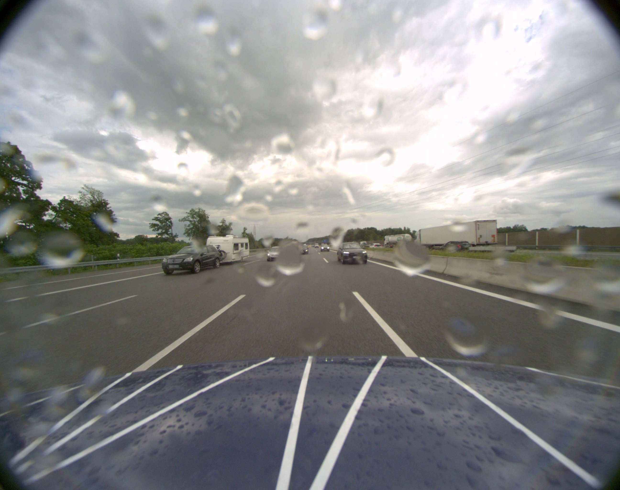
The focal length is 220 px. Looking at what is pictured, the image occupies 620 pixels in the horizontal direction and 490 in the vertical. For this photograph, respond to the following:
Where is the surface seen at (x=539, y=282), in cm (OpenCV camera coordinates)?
(626, 96, 597)

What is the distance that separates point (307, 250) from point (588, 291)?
105 ft

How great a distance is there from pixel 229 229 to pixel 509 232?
230 feet

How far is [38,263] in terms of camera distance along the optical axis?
622 inches

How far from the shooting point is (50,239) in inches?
792

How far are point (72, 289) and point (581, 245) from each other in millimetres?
50996

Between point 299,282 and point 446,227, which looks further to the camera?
point 446,227

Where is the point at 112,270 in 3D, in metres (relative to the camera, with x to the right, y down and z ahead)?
(-16.64, 1.97, 18.26)

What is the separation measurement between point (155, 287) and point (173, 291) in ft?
6.02

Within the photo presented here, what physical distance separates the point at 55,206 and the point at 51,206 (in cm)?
31

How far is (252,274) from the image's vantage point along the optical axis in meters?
13.0

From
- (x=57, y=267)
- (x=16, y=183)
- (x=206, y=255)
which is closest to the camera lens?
(x=206, y=255)

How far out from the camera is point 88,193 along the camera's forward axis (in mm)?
36787

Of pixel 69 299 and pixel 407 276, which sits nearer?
pixel 69 299

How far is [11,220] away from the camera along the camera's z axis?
18423 millimetres

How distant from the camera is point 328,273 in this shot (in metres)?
12.2

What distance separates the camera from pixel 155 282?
431 inches

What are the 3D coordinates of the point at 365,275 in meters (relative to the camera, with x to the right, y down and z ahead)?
(2.75, 1.46, 11.10)

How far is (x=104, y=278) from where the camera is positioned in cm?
1338

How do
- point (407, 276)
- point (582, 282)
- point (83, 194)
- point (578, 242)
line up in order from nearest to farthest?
point (582, 282)
point (407, 276)
point (578, 242)
point (83, 194)

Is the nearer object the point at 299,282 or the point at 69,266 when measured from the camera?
the point at 299,282

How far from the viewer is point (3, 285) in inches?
478

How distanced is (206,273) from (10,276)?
13901 millimetres
